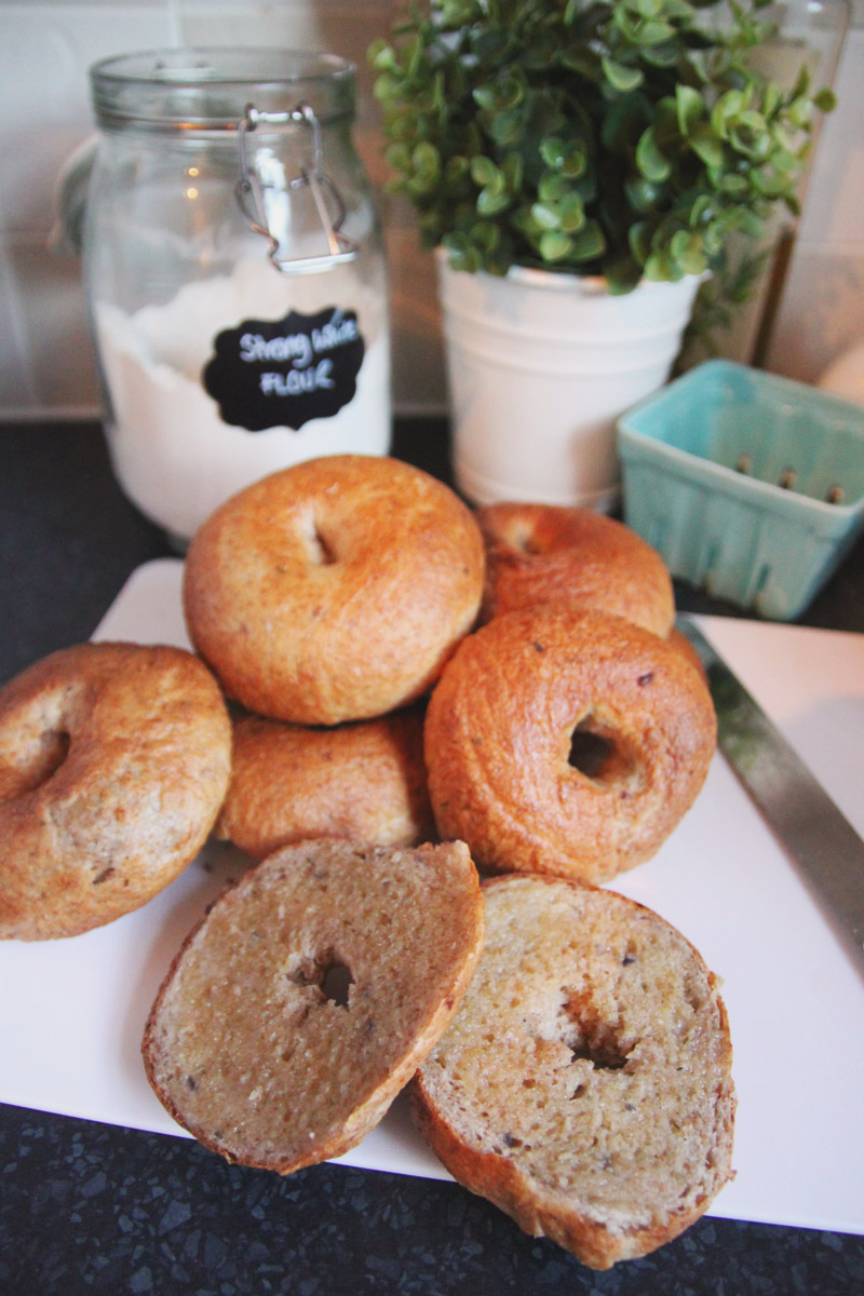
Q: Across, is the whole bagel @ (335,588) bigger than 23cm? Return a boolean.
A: False
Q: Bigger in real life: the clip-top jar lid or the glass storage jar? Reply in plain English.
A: Of the clip-top jar lid and the glass storage jar, the object with the longer maximum extent is the glass storage jar.
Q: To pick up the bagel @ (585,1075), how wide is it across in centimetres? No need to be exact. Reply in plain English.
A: The real-world width of the bagel @ (585,1075) is close to 9cm.
